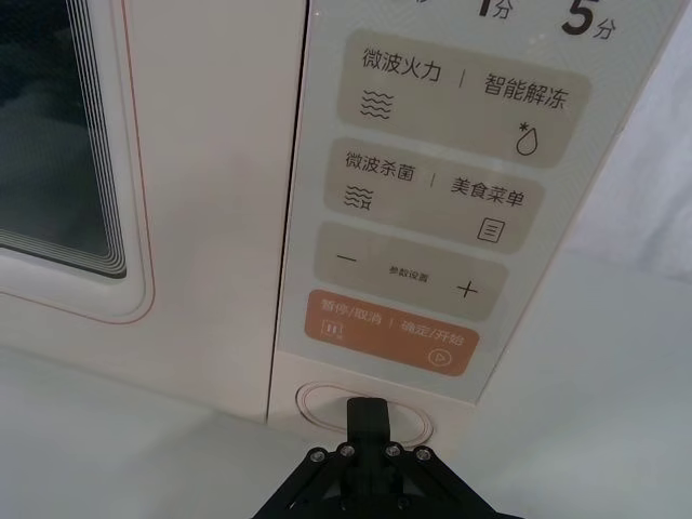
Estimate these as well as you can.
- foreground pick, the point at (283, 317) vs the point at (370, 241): The point at (370, 241)
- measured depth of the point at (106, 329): 0.18 meters
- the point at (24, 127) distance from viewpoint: 0.14 meters
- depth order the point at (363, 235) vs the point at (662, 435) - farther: The point at (662, 435)
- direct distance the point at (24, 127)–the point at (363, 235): 0.12 meters
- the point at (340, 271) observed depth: 0.14 meters
